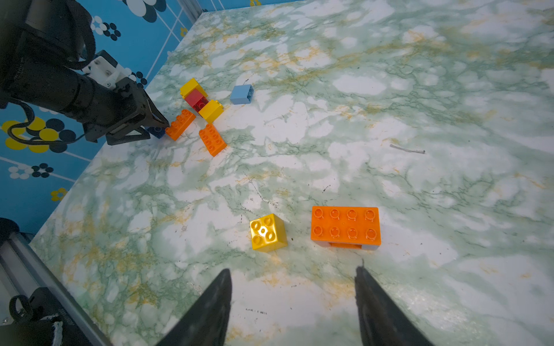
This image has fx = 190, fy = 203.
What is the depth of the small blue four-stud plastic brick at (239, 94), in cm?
36.3
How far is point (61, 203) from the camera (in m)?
0.410
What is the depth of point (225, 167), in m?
0.328
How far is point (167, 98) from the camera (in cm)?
46.8
